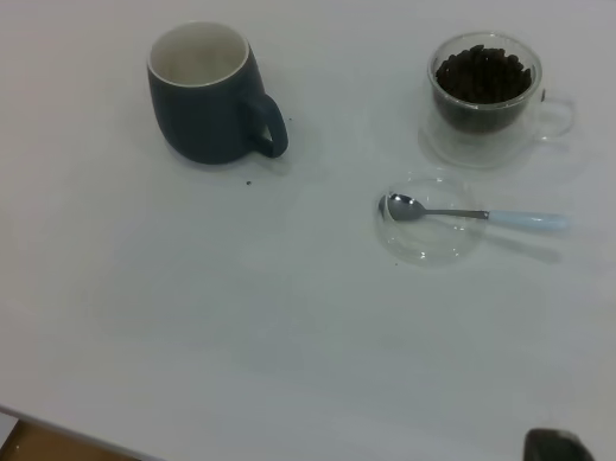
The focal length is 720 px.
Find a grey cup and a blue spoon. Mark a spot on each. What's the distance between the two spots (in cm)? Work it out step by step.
Grey cup: at (205, 93), depth ≈ 54.3 cm
Blue spoon: at (474, 212), depth ≈ 57.5 cm
Offset in the image plane ≈ 22.5 cm
Depth offset = 57.5 − 54.3 = 3.2 cm
Total distance = √(offset in the image plane² + depth offset²) = √(22.5² + 3.2²) = 22.7 cm
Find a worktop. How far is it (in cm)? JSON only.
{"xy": [259, 349], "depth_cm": 52.0}
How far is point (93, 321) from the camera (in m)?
0.536
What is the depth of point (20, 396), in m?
0.508
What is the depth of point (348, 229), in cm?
57.2
